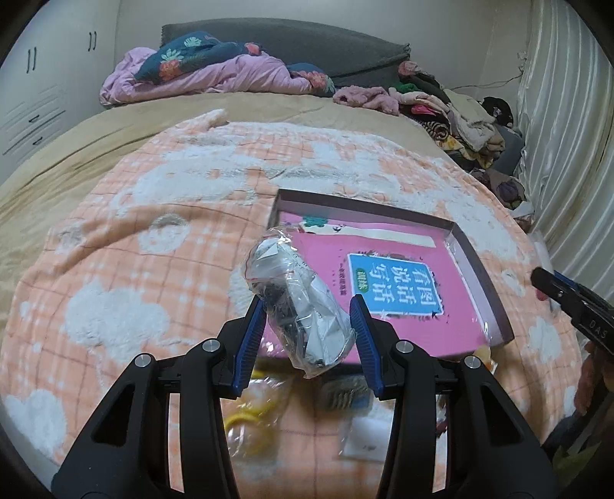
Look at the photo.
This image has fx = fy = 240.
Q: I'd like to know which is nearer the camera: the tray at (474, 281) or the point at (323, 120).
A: the tray at (474, 281)
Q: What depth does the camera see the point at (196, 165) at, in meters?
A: approx. 0.403 meters
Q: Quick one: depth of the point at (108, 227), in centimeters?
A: approx. 23.4 centimeters
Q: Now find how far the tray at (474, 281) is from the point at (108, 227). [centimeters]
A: approx. 52.4 centimeters
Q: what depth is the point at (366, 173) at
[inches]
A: approx. 19.7 inches
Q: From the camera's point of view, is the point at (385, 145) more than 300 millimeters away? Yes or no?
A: yes
